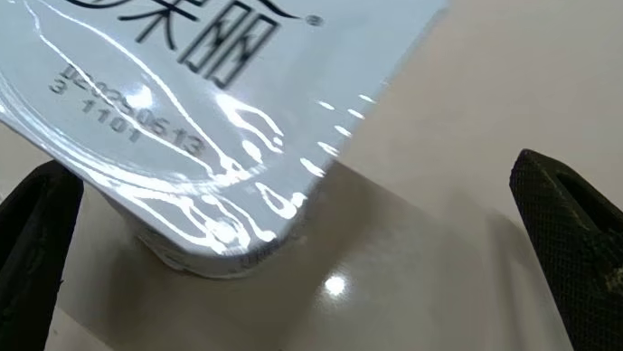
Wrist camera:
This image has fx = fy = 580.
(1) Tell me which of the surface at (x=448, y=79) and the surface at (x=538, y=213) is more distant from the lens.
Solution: surface at (x=448, y=79)
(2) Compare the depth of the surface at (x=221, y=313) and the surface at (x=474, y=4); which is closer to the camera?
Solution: surface at (x=221, y=313)
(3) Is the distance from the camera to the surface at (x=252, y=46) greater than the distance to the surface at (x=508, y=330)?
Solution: no
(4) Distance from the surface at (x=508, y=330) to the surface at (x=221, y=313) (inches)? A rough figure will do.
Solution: 3
